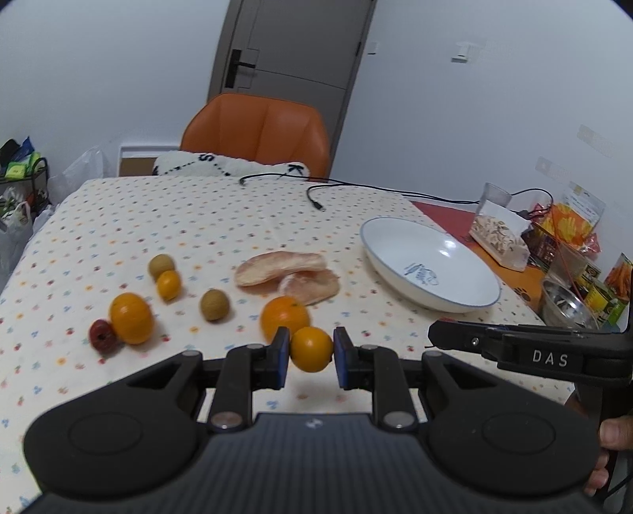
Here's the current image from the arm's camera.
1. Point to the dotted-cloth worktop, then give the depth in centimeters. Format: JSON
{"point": [198, 222], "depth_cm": 37.8}
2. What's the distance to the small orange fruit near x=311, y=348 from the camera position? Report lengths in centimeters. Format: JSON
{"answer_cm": 13.6}
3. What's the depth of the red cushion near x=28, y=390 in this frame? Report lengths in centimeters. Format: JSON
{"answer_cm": null}
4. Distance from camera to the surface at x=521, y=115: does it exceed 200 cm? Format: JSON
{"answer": false}
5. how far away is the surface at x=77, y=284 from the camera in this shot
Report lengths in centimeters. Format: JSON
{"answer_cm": 22.1}
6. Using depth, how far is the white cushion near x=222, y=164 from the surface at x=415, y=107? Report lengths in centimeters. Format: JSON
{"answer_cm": 99.2}
